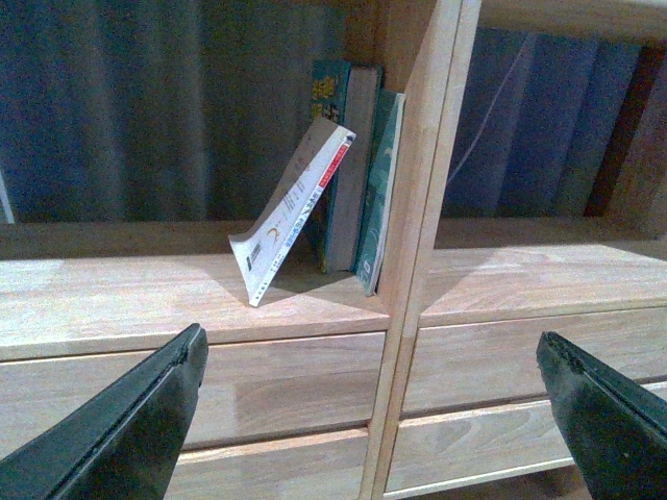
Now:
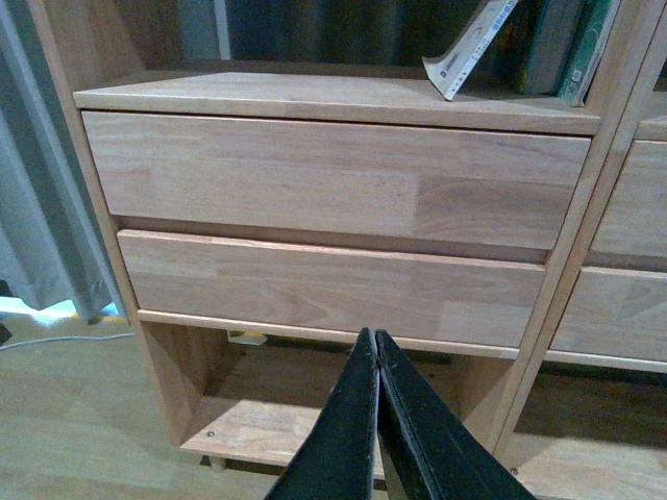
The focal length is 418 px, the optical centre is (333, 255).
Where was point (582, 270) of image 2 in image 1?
[398, 426]
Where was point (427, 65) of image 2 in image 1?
[234, 244]
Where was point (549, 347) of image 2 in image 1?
[385, 490]
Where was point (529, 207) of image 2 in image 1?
[344, 391]
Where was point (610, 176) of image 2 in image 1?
[405, 356]
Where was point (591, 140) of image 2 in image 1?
[385, 333]
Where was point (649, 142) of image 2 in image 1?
[430, 328]
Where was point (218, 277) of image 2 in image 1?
out of view
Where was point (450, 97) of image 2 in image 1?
[256, 304]
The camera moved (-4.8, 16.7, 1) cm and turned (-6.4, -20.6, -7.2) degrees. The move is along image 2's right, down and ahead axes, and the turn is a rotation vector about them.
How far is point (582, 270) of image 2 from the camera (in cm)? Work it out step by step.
In image 1: (398, 426)
Lens distortion: small
With the camera's turn undone = (398, 426) rotated by (6.4, 20.6, 7.2) degrees = (539, 407)
Shift in y = 407 - 270 = 137 px
Pixels from centre = 407 - 255 = 152 px
Depth = (focal length · move down - pixels from centre · move ahead) / shift = (418 · 16.7 - 152 · 1) / 137 = (6980.6 - 152) / 137 = 6828.6 / 137 = 49.8 cm
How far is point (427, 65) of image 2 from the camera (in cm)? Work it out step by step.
In image 1: (234, 244)
Lens distortion: small
With the camera's turn undone = (234, 244) rotated by (6.4, 20.6, 7.2) degrees = (391, 194)
Shift in y = 194 - 65 = 129 px
Pixels from centre = 194 - 255 = -61 px
Depth = (focal length · move down - pixels from centre · move ahead) / shift = (418 · 16.7 - (-61) · 1) / 129 = (6980.6 - (-61)) / 129 = 7041.6 / 129 = 54.6 cm
